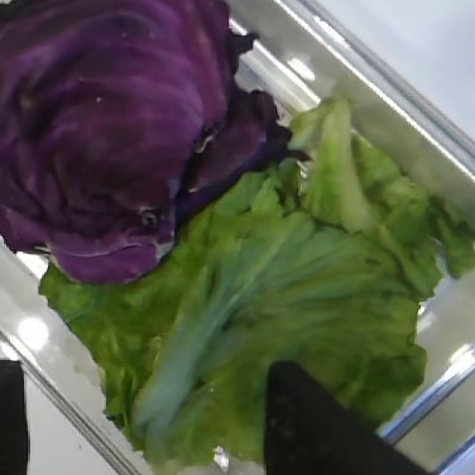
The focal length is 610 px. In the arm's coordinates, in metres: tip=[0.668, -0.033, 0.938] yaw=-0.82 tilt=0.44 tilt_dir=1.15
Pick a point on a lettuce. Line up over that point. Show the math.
Lettuce: pixel (270, 308)
Where the gripper would land: (187, 350)
Error right in the picture ≈ 0.025 m
Error up in the picture ≈ 0.012 m
Picture right, in the arm's axes = (cos(yaw), sin(yaw)) = (cos(-0.82), sin(-0.82)) = (0.682, -0.731)
Picture up, in the arm's axes = (-sin(yaw), cos(yaw)) = (0.731, 0.682)
Move = error right · picture right + error up · picture up = 0.025 · (0.682, -0.731) + 0.012 · (0.731, 0.682) = (0.026, -0.010) m
Target = tip + move = (0.668, -0.033) + (0.026, -0.010) = (0.694, -0.043) m
Distance to move = √(0.026² + (-0.010)²) = 0.028 m
Lined up to begin with (within 0.02 m)? 0.028 ≥ 0.02, so no
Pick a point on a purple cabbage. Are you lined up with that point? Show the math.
Purple cabbage: pixel (95, 119)
Where the gripper would land: (187, 350)
Error right in the picture ≈ -0.029 m
Error up in the picture ≈ 0.072 m
Picture right, in the arm's axes = (cos(yaw), sin(yaw)) = (cos(-0.82), sin(-0.82)) = (0.682, -0.731)
Picture up, in the arm's axes = (-sin(yaw), cos(yaw)) = (0.731, 0.682)
Move = error right · picture right + error up · picture up = -0.029 · (0.682, -0.731) + 0.072 · (0.731, 0.682) = (0.033, 0.070) m
Target = tip + move = (0.668, -0.033) + (0.033, 0.070) = (0.701, 0.037) m
Distance to move = √(0.033² + 0.070²) = 0.077 m
Lined up (within 0.02 m)? 0.077 ≥ 0.02, so no
